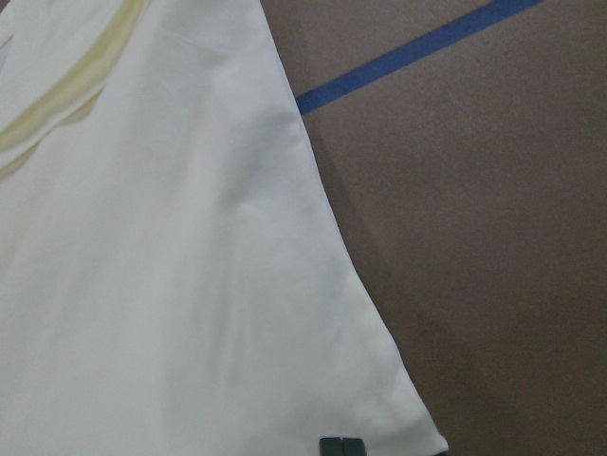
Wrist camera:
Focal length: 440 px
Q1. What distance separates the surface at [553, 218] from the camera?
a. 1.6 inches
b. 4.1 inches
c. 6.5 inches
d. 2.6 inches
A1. c

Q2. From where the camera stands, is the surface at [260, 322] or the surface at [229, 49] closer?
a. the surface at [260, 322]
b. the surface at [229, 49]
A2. a

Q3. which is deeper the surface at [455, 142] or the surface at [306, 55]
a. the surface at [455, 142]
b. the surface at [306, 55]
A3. b

